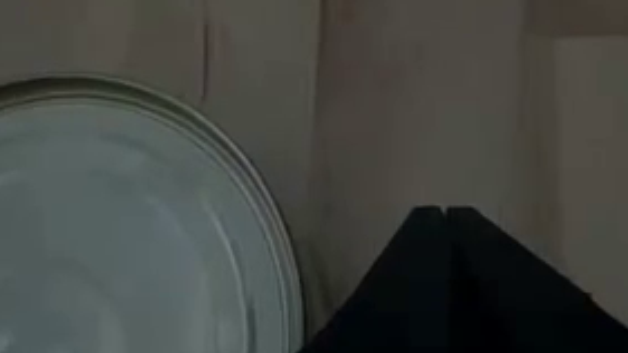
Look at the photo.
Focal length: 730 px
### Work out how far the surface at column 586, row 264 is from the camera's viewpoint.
0.138 m

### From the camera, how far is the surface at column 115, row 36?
0.172 m

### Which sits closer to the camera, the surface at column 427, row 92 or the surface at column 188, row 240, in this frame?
the surface at column 188, row 240

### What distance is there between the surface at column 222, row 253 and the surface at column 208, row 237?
0.003 m

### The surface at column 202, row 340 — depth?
0.104 m

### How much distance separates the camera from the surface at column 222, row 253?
0.108 m

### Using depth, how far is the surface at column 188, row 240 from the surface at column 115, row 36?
0.081 m

